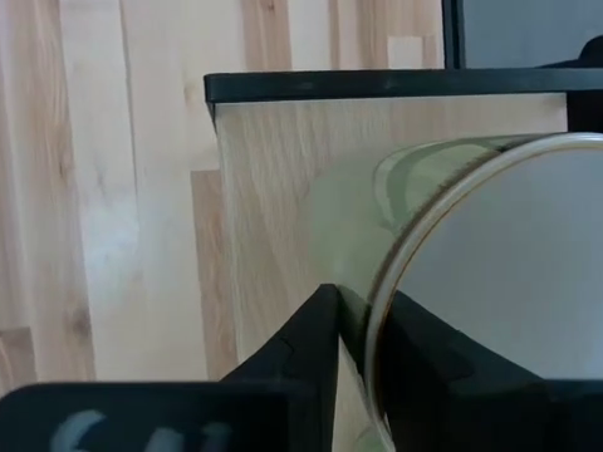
Depth reading at the cream-white mug located at (537,251) (inches)? Roughly is fine. 5
dist the cream-white mug located at (537,251) to pixel (451,102) (inches)? Roughly is fine. 4
How far from pixel (369,133) is pixel (559,333) (inches)? Roughly is fine. 5
Order pixel (339,73) and pixel (187,343) by distance to the camera: which is closest? pixel (339,73)
